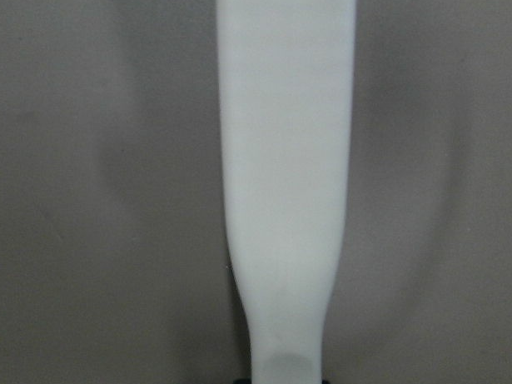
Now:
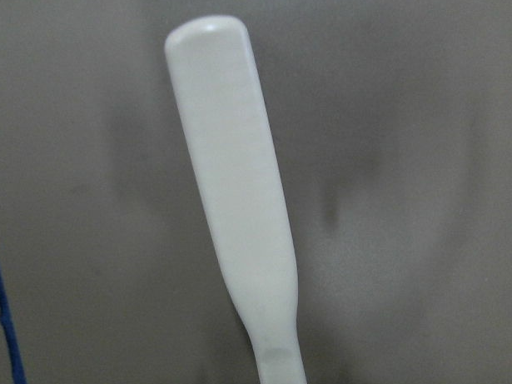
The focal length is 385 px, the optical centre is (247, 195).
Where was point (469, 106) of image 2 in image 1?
[465, 37]
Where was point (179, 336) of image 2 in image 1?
[141, 287]
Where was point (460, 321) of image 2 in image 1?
[442, 274]
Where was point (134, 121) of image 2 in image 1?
[93, 36]
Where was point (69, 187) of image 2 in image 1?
[16, 112]
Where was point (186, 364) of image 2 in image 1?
[149, 318]
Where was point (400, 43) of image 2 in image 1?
out of view
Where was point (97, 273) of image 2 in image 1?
[49, 215]
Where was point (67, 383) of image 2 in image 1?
[13, 340]
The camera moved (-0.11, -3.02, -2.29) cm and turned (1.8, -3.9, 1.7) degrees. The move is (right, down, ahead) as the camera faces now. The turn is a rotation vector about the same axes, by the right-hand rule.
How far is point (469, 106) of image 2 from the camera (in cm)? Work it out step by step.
In image 1: (465, 37)
Lens distortion: small
Corrected for the turn = (465, 37) rotated by (-1.8, 3.9, -1.7) degrees = (493, 38)
Parallax in y = 38 - 106 = -68 px
Pixels from centre = 38 - 195 = -157 px
Depth = (focal length * move down - pixels from centre * move ahead) / parallax = (385 * (-3.02) - (-157) * (-2.29)) / (-68) = (-1162.7 - 359.53) / (-68) = -1522.23 / (-68) = 22.4 cm
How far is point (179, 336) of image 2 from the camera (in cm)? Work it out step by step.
In image 1: (141, 287)
Lens distortion: small
Corrected for the turn = (141, 287) rotated by (-1.8, 3.9, -1.7) degrees = (171, 301)
Parallax in y = 301 - 336 = -35 px
Pixels from centre = 301 - 195 = 106 px
Depth = (focal length * move down - pixels from centre * move ahead) / parallax = (385 * (-3.02) - 106 * (-2.29)) / (-35) = (-1162.7 - (-242.74)) / (-35) = -919.96 / (-35) = 26.3 cm
